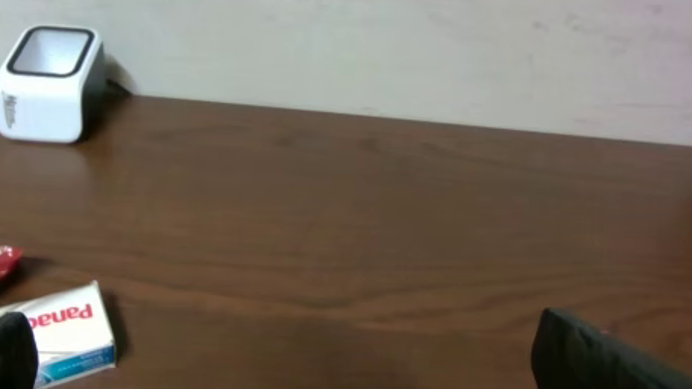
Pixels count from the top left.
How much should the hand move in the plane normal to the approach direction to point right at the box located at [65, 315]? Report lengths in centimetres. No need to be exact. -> left by 12 cm, down by 11 cm
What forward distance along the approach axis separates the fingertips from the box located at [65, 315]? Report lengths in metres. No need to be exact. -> 0.14 m
